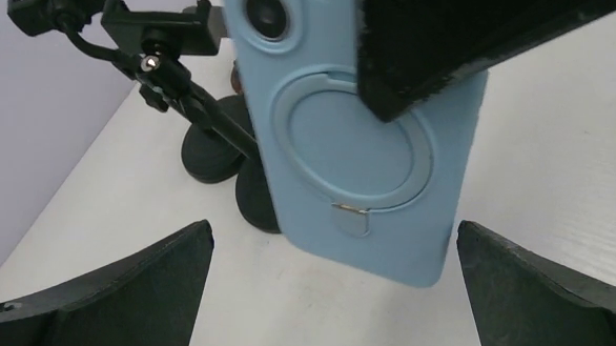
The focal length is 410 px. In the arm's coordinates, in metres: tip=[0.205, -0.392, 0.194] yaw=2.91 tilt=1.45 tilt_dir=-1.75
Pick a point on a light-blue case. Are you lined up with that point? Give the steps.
Light-blue case: at (365, 189)
Spot straight below the gripper: (366, 258)
Gap right in the picture ≈ 0.014 m
Gap up in the picture ≈ 0.011 m
Picture right, in the arm's axes = (cos(yaw), sin(yaw)) = (cos(2.91), sin(2.91)) = (-0.973, 0.230)
Picture up, in the arm's axes = (-sin(yaw), cos(yaw)) = (-0.230, -0.973)
Move = gap right × picture right + gap up × picture up = 0.014 × (-0.973, 0.230) + 0.011 × (-0.230, -0.973) = (-0.016, -0.007) m
Goal = tip + move = (0.205, -0.392) + (-0.016, -0.007) = (0.189, -0.399) m
Distance to move = √((-0.016)² + (-0.007)²) = 0.017 m
Lined up (within 0.02 m)? 0.017 < 0.02, so yes
